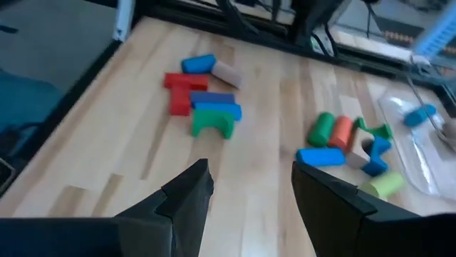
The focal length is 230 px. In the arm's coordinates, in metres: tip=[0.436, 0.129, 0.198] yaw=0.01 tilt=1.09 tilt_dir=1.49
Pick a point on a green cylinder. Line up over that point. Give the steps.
Green cylinder: at (318, 135)
Going straight down, the gripper lands: below the image
Gap right in the image ≈ 0.159 m
Gap up in the image ≈ 0.178 m
Image right, in the arm's axes = (cos(yaw), sin(yaw)) = (cos(0.01), sin(0.01)) = (1.000, 0.010)
Image up, in the arm's axes = (-sin(yaw), cos(yaw)) = (-0.010, 1.000)
Move = gap right × image right + gap up × image up = 0.159 × (1.000, 0.010) + 0.178 × (-0.010, 1.000) = (0.157, 0.180) m
Goal = tip + move = (0.436, 0.129) + (0.157, 0.180) = (0.593, 0.309) m
Distance to move = √(0.157² + 0.180²) = 0.239 m
Lined up before moving (within 0.02 m)? 0.239 ≥ 0.02, so no
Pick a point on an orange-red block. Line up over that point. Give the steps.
Orange-red block: at (340, 134)
Going straight down, the gripper lands: below the image
Gap right in the image ≈ 0.196 m
Gap up in the image ≈ 0.183 m
Image right, in the arm's axes = (cos(yaw), sin(yaw)) = (cos(0.01), sin(0.01)) = (1.000, 0.010)
Image up, in the arm's axes = (-sin(yaw), cos(yaw)) = (-0.010, 1.000)
Move = gap right × image right + gap up × image up = 0.196 × (1.000, 0.010) + 0.183 × (-0.010, 1.000) = (0.194, 0.185) m
Goal = tip + move = (0.436, 0.129) + (0.194, 0.185) = (0.630, 0.314) m
Distance to move = √(0.194² + 0.185²) = 0.268 m
Lined up before moving (within 0.02 m)? 0.268 ≥ 0.02, so no
